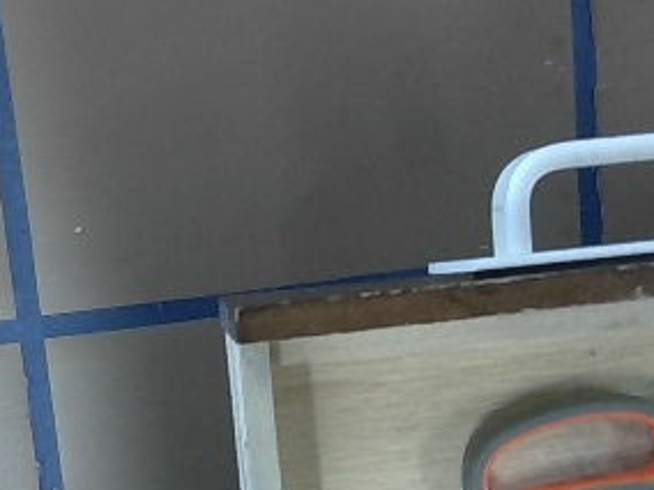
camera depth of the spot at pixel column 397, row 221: 45.4 cm
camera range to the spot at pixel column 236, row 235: 44.3 cm
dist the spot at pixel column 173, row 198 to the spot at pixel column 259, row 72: 6.2 cm
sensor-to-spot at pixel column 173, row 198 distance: 43.8 cm
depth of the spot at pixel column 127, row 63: 42.9 cm
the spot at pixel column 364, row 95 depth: 44.6 cm
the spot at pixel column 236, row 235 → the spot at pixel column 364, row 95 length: 7.8 cm
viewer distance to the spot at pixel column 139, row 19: 42.8 cm
